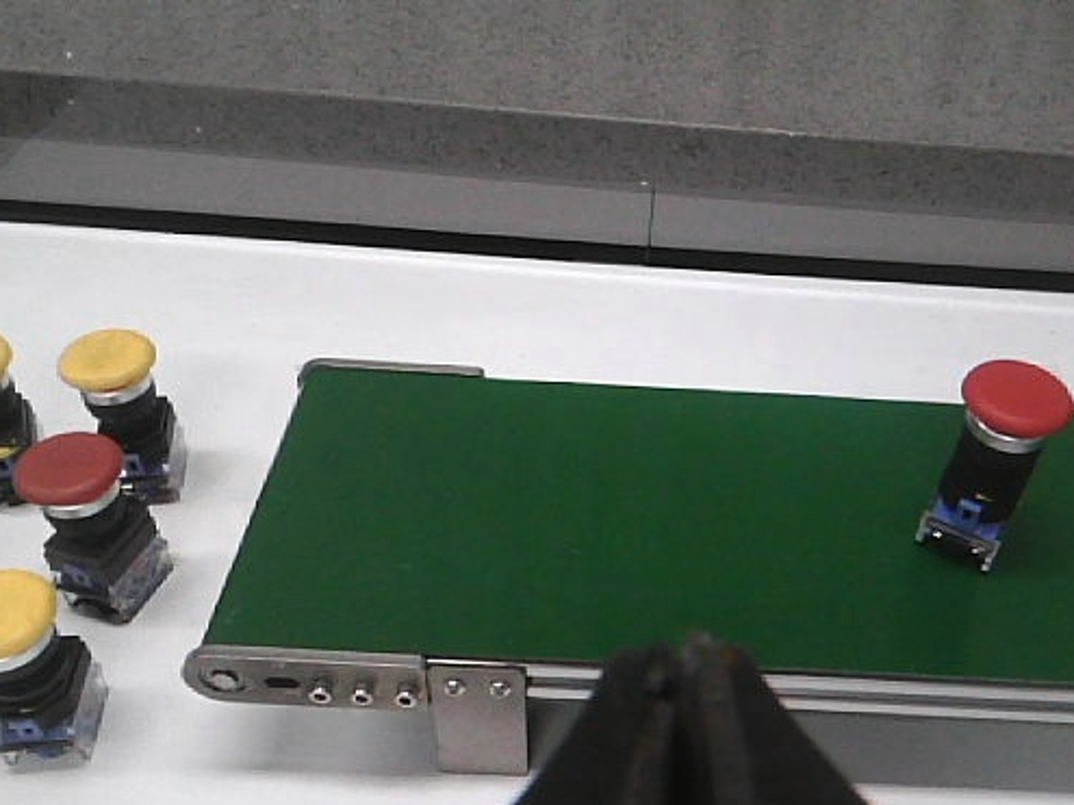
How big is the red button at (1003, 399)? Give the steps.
Physical size ≈ 3.6 cm
Edges: (964, 399), (1072, 399)
Apparent size = 1072 − 964 = 108 px
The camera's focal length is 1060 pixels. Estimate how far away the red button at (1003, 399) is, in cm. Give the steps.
Distance from the camera = focal length × physical size ÷ apparent size = 1060 × 3.6 ÷ 108 = 35.3 cm
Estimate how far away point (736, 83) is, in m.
0.629
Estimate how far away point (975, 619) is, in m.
0.390
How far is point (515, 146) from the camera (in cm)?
60.0
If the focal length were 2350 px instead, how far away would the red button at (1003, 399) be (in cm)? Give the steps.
Distance from the camera = focal length × physical size ÷ apparent size = 2350 × 3.6 ÷ 108 = 78.3 cm
